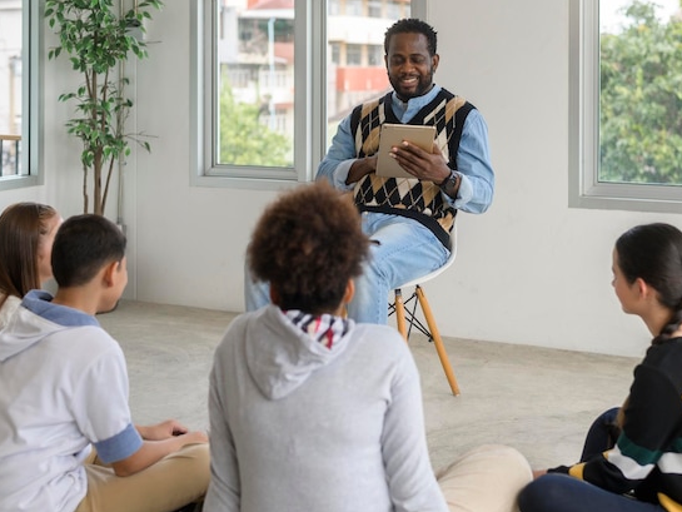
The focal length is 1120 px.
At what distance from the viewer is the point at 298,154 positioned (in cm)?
547

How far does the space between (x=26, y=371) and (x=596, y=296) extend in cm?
311

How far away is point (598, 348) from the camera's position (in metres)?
4.78

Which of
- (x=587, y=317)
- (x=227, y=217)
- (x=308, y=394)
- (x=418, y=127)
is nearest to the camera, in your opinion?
(x=308, y=394)

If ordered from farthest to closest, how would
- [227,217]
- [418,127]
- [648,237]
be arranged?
[227,217] > [418,127] > [648,237]

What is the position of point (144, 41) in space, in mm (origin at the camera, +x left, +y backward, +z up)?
(999, -5704, 1089)

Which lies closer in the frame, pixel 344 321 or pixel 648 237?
pixel 344 321

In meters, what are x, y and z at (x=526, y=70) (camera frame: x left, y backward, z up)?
(-0.80, -4.80, 0.80)

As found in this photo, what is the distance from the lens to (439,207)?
3.81 metres

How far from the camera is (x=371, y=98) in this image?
530 cm

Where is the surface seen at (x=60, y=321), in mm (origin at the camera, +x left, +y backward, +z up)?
(544, -2179, -126)

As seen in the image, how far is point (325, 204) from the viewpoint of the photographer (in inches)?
71.5

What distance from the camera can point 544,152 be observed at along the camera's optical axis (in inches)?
189

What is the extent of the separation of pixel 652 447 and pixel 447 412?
175 centimetres

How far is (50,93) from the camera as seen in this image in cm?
577

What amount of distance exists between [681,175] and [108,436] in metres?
3.18

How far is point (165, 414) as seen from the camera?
389 cm

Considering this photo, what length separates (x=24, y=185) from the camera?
18.6ft

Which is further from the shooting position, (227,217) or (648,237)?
(227,217)

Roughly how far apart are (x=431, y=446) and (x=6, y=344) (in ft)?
5.59

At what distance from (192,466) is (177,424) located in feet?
0.77

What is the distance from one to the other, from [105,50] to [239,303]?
1.40 meters

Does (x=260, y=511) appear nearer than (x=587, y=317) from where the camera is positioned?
Yes
